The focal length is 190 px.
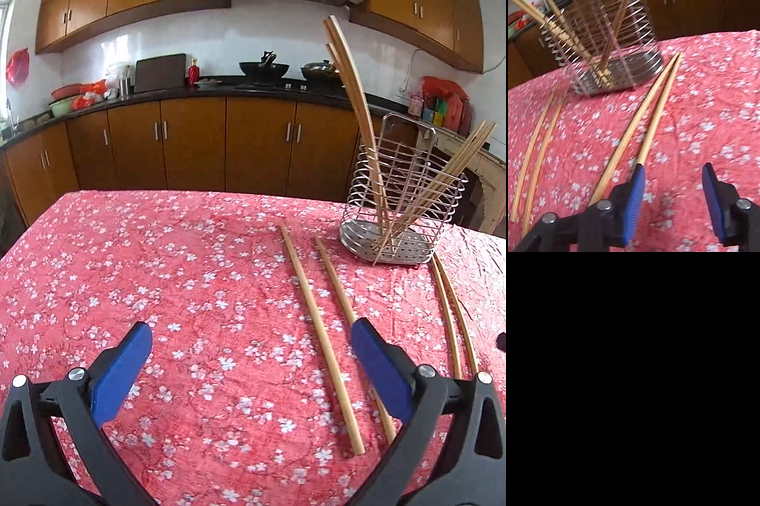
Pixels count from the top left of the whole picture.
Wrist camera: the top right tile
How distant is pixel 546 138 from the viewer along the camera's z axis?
0.817ft

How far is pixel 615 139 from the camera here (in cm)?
20.6

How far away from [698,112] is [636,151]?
0.246 feet

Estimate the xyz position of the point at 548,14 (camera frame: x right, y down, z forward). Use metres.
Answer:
(-0.767, -0.897, 1.269)

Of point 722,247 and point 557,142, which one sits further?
point 557,142

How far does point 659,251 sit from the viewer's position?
11.6cm

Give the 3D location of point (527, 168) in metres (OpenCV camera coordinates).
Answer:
(-0.153, 0.058, 0.232)

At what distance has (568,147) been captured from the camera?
8.85 inches

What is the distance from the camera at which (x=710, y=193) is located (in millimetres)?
89

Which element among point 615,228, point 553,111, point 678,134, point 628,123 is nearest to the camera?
point 615,228

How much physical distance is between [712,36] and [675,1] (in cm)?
104.4

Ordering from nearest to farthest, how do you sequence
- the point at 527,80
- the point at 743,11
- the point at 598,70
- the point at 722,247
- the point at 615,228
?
the point at 615,228
the point at 722,247
the point at 598,70
the point at 743,11
the point at 527,80

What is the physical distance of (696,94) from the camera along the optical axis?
20.9 centimetres

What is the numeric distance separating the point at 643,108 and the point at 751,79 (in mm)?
137

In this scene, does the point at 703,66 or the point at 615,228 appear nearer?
the point at 615,228

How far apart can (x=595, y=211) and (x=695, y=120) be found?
0.459 ft

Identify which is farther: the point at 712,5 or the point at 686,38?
the point at 712,5

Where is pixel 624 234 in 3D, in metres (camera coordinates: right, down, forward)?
(-0.006, 0.044, 0.069)

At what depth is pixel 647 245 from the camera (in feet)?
0.40

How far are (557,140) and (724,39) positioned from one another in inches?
12.05

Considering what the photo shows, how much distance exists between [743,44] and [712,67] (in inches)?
3.43

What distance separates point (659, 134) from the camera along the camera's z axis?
0.617ft

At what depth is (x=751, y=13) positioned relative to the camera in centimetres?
97.9
